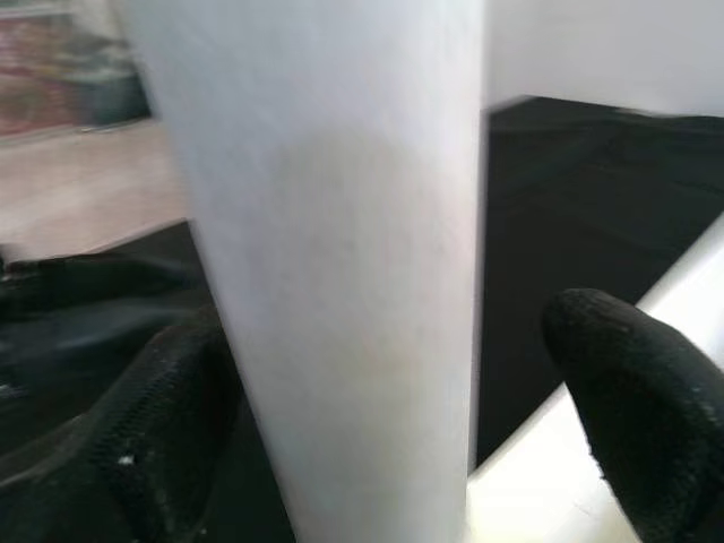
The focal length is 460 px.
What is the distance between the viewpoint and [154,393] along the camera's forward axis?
6.5cm

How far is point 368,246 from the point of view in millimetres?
59

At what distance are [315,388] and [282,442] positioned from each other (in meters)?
0.017

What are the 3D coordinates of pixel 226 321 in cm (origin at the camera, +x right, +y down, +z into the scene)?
(-2.2, 0.9, 7.2)

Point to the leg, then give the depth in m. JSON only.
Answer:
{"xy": [339, 283], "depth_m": 0.061}

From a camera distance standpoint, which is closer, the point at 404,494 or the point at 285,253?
the point at 285,253

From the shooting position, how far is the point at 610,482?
0.256 ft

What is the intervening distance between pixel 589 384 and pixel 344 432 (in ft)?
0.143

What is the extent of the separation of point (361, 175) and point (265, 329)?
26mm

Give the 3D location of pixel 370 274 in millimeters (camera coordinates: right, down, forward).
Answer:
(1, 1, 60)

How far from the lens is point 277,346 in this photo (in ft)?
0.218

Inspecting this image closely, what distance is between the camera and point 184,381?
6.8 cm

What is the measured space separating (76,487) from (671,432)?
77 mm

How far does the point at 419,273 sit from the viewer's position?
6.2 centimetres

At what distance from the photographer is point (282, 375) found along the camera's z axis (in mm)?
69

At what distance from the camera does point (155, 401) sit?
0.210ft
